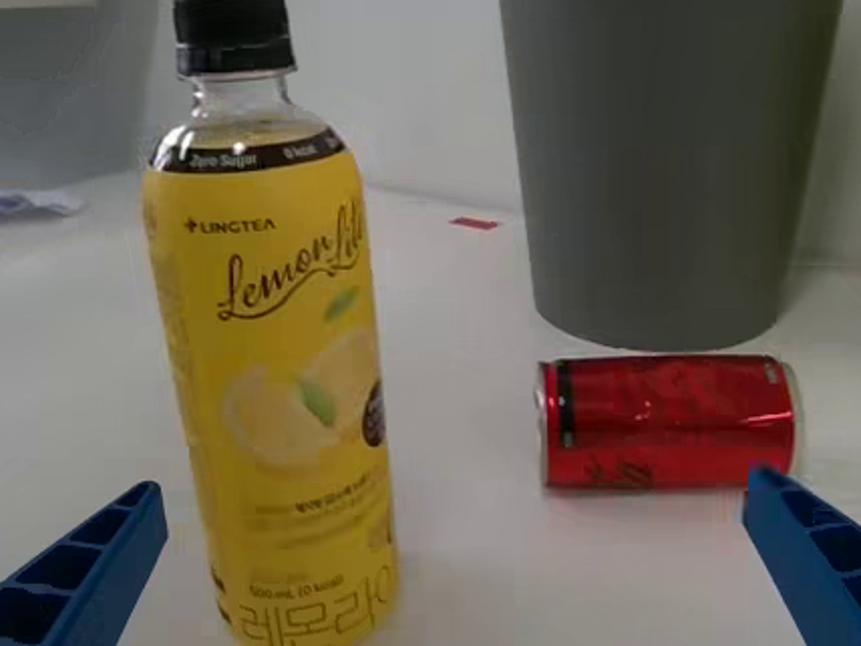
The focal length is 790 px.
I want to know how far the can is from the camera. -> The can sits about 312 millimetres away.
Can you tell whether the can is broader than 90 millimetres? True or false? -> false
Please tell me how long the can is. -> around 99 millimetres
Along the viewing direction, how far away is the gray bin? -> Estimated at 399 millimetres.
